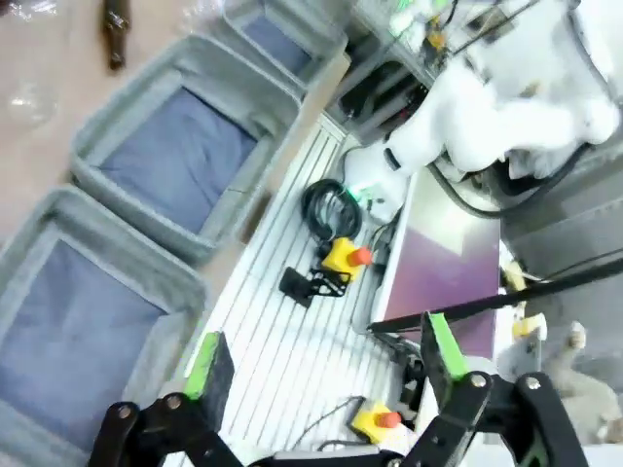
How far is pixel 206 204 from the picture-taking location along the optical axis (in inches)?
19.27

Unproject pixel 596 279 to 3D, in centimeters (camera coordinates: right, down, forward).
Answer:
(37.2, 5.4, 35.3)

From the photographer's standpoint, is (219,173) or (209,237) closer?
(209,237)

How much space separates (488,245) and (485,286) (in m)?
0.159

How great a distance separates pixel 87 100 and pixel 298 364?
594mm

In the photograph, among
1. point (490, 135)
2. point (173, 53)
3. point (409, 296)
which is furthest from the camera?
point (409, 296)

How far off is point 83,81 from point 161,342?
0.392m

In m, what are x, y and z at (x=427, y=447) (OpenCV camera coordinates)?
(0.027, 0.049, 0.069)

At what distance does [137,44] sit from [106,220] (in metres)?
0.352

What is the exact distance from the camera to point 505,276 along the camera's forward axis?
1.146m

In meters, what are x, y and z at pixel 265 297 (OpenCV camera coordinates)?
(-0.089, 0.112, 0.667)

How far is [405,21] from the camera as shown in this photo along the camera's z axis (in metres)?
1.716

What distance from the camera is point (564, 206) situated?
2441 mm

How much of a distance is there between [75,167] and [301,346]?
525mm

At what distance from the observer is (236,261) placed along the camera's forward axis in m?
0.495

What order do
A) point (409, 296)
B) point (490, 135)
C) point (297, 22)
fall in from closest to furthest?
1. point (490, 135)
2. point (297, 22)
3. point (409, 296)

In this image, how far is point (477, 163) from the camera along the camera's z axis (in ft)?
2.171

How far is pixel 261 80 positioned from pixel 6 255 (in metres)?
0.422

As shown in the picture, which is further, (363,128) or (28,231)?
(363,128)

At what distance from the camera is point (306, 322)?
71.1 cm

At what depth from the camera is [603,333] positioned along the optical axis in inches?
65.45

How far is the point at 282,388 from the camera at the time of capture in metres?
0.626

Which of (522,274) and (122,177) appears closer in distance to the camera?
(122,177)
